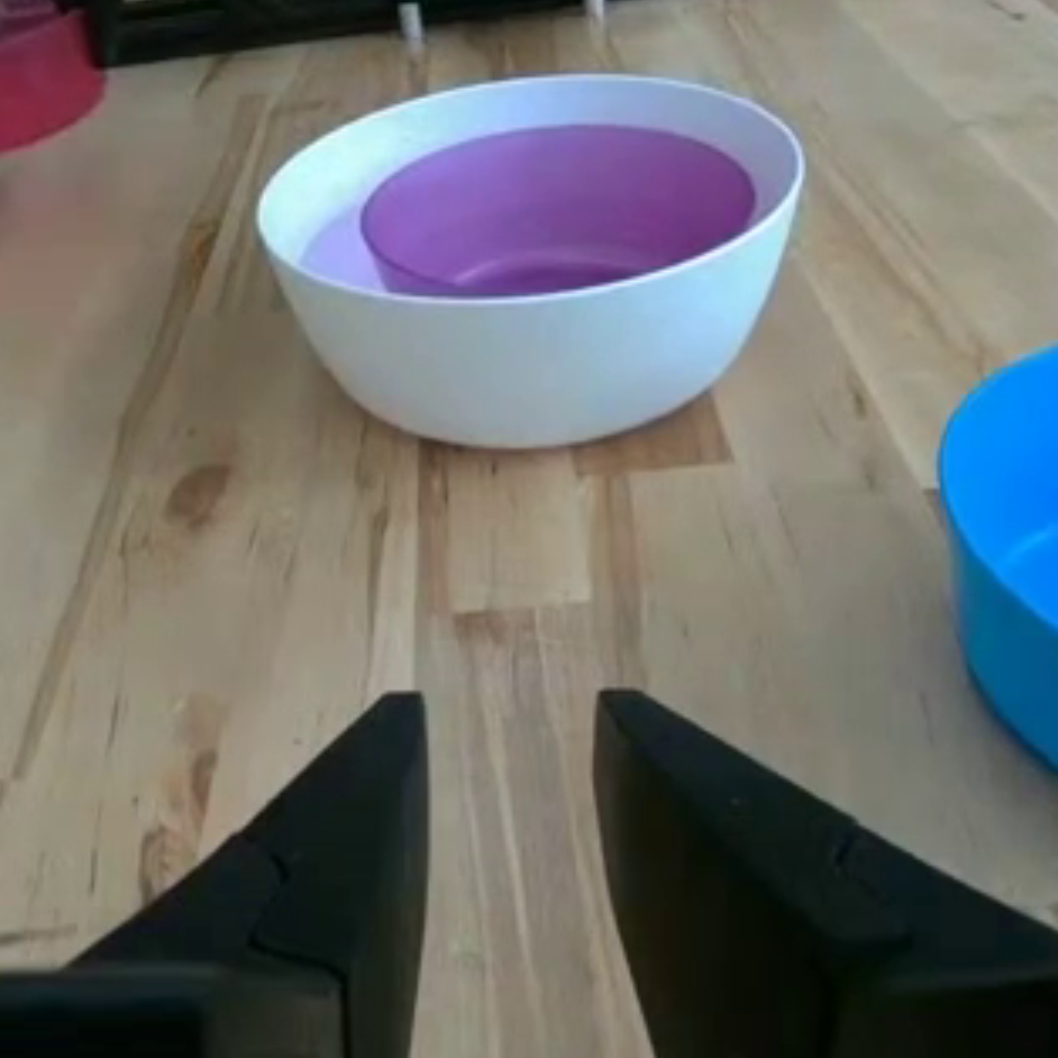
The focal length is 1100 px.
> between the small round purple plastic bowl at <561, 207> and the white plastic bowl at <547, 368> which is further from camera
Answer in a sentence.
Of the small round purple plastic bowl at <561, 207> and the white plastic bowl at <547, 368>, the camera is farther from the small round purple plastic bowl.
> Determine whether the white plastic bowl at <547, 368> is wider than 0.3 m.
no
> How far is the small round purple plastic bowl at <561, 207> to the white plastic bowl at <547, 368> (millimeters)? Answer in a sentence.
Measured point to point, the small round purple plastic bowl at <561, 207> and the white plastic bowl at <547, 368> are 125 mm apart.
